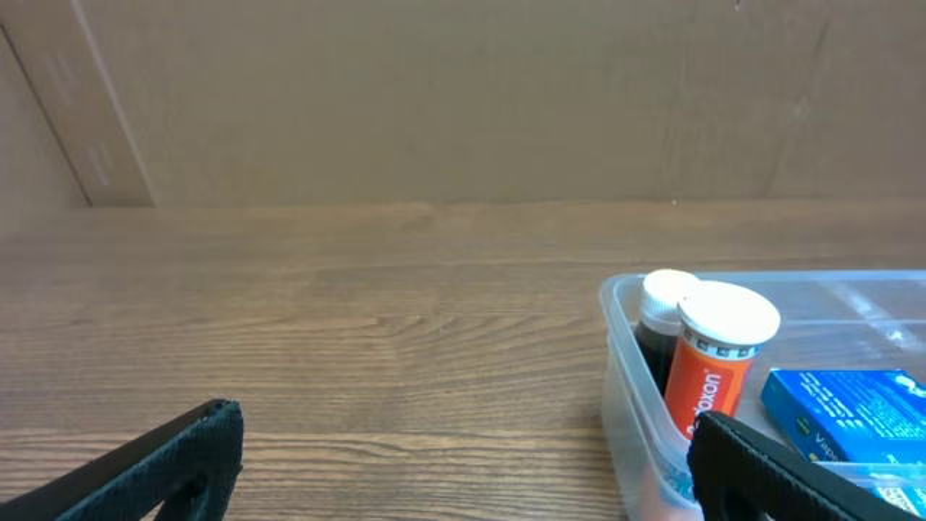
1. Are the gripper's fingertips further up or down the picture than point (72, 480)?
up
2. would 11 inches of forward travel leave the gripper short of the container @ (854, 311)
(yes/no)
no
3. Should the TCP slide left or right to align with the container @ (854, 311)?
right
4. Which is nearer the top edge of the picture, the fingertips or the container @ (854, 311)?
the container @ (854, 311)
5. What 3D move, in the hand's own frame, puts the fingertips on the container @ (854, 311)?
right: 9.1 inches / down: 3.0 inches / forward: 6.5 inches
